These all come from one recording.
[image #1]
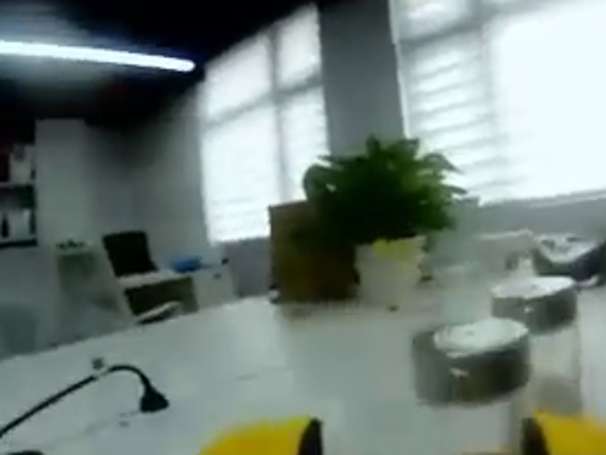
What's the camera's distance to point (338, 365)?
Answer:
About 2.0 feet
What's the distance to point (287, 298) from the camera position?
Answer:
About 3.9 feet
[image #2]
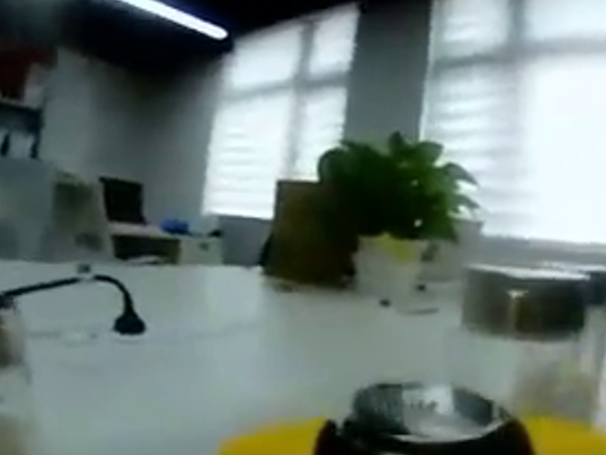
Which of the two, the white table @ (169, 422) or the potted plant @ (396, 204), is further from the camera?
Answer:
The potted plant
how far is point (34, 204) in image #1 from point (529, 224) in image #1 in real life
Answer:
About 15.5 feet
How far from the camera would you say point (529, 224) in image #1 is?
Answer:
About 7.5 feet
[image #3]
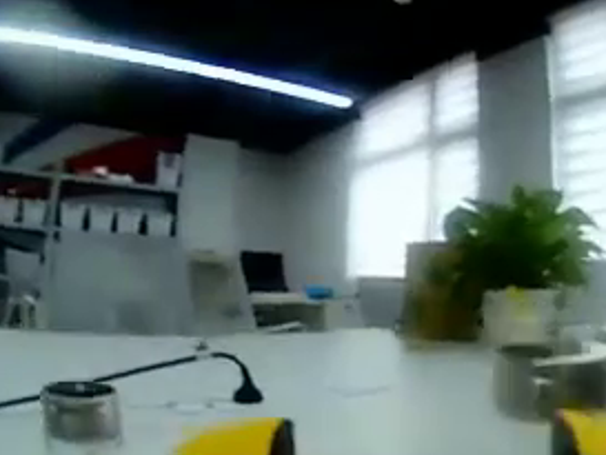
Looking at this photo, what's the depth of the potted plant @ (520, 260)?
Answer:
About 3.1 feet
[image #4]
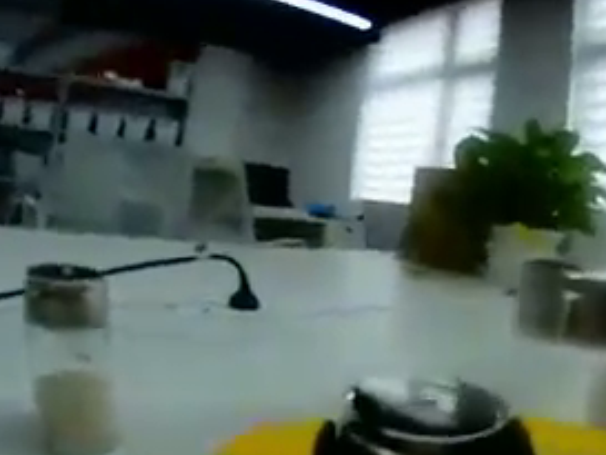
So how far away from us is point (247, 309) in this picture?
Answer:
About 1.8 feet
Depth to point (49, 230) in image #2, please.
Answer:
About 4.3 feet
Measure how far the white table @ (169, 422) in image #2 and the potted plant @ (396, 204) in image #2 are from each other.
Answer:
About 2.7 feet
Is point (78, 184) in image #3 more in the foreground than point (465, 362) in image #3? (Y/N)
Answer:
N
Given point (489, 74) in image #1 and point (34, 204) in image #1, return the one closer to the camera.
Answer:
Point (489, 74) in image #1
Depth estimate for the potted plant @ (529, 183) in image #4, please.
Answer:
About 3.0 feet
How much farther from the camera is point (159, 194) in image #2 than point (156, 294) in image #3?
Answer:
12.4 feet
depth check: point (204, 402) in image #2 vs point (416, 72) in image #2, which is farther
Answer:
Point (416, 72) in image #2
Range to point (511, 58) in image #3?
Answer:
About 9.7 feet
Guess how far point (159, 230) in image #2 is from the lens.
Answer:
About 10.7 feet
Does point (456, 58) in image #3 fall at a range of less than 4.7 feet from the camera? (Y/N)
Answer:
N
